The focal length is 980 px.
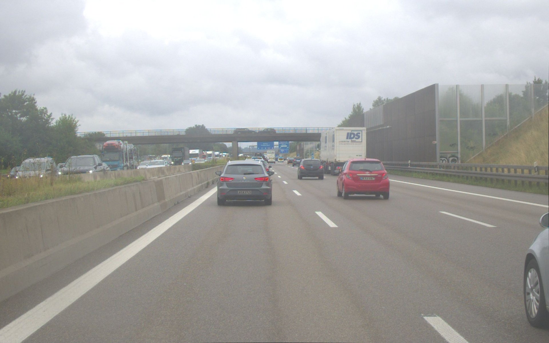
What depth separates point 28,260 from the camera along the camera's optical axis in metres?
11.3

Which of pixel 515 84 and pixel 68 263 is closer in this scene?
pixel 68 263

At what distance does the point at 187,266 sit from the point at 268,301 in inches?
132

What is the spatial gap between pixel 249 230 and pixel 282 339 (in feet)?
39.9

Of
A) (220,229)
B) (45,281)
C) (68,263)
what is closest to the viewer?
(45,281)

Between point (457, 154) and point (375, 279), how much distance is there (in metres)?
67.2

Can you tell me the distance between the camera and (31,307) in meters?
9.81

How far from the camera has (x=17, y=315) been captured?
929 cm

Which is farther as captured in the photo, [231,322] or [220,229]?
[220,229]

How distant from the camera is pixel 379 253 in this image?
15.4 meters

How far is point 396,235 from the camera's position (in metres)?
19.1

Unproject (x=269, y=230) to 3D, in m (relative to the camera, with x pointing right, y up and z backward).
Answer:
(-0.06, -1.29, -20.20)

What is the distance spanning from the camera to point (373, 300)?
10490mm

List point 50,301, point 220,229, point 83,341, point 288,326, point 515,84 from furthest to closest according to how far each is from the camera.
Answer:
point 515,84 > point 220,229 > point 50,301 > point 288,326 > point 83,341

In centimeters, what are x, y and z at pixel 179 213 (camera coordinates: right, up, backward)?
(-245, -119, -2589)

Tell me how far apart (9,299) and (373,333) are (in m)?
3.98

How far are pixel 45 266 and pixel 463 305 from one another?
5.01m

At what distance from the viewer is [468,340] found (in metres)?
8.22

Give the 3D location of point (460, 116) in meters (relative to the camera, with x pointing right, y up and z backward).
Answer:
(14.96, 4.07, -78.23)

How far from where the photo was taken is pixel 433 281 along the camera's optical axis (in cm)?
1209

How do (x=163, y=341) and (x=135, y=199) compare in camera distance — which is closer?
(x=163, y=341)

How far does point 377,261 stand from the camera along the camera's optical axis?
14299 millimetres

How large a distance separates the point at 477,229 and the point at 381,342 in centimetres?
1283
